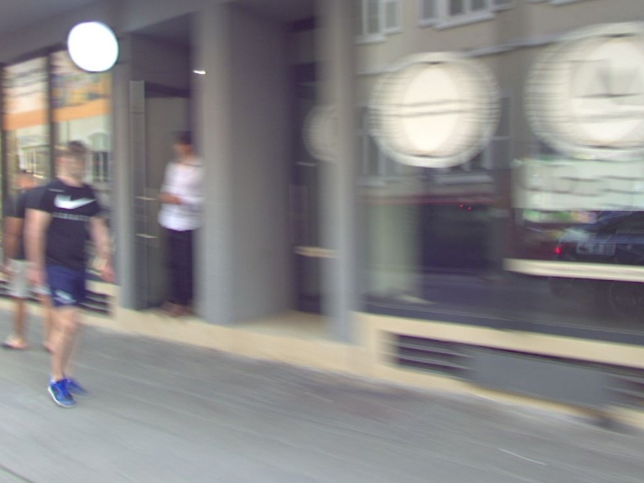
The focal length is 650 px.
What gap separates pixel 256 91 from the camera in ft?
19.8

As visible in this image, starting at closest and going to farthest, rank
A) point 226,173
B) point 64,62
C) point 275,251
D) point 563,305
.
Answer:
point 563,305 < point 226,173 < point 275,251 < point 64,62

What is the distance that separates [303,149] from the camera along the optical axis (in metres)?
6.52

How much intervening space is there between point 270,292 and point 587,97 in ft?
10.7

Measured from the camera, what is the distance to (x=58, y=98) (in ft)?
23.4

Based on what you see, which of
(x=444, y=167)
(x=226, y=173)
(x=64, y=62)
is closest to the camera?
(x=444, y=167)

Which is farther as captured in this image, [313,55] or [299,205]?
[313,55]

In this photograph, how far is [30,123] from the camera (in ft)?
24.6

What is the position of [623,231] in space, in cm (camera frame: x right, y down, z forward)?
(425, -17, 1001)

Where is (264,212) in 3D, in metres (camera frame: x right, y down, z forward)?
(-0.55, -0.27, 6.18)

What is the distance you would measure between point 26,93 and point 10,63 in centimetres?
59

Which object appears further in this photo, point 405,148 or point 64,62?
point 64,62

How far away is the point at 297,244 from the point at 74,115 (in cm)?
295

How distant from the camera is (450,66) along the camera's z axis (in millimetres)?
4565

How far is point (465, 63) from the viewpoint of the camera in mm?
4574

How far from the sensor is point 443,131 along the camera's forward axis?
467 centimetres

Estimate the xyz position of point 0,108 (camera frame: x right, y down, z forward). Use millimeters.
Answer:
(-4174, -1676, 7853)

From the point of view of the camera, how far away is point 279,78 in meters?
6.32

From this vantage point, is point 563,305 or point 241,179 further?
point 241,179

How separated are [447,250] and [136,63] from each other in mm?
3857

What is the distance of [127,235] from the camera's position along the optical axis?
6.51 m

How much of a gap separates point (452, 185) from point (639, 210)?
3.65 ft

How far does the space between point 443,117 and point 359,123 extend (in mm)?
663
